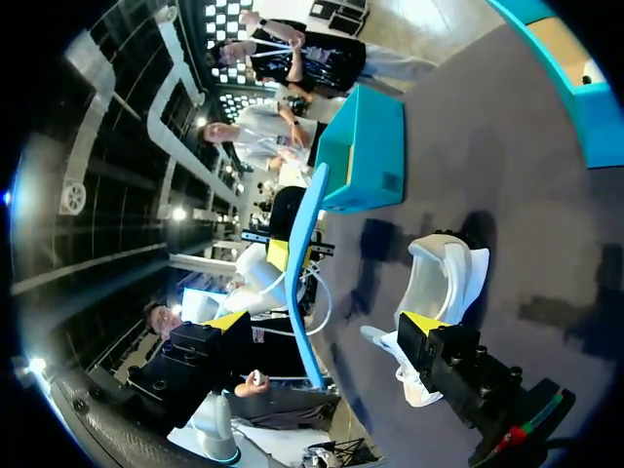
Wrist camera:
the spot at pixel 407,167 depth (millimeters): 445
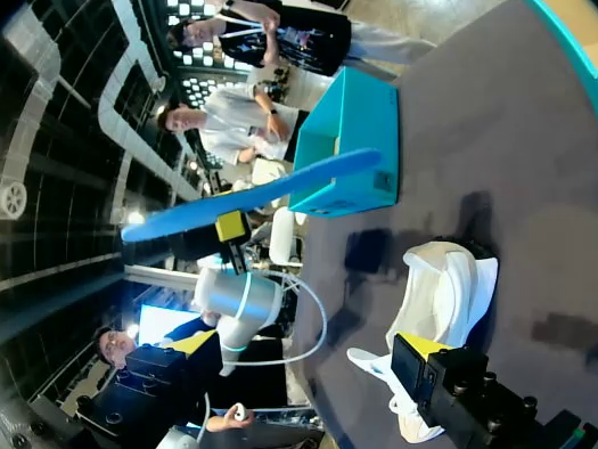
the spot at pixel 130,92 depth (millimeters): 4167
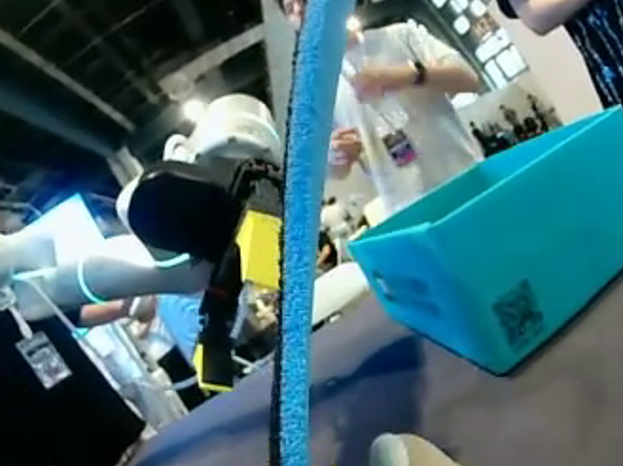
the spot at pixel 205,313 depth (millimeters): 290
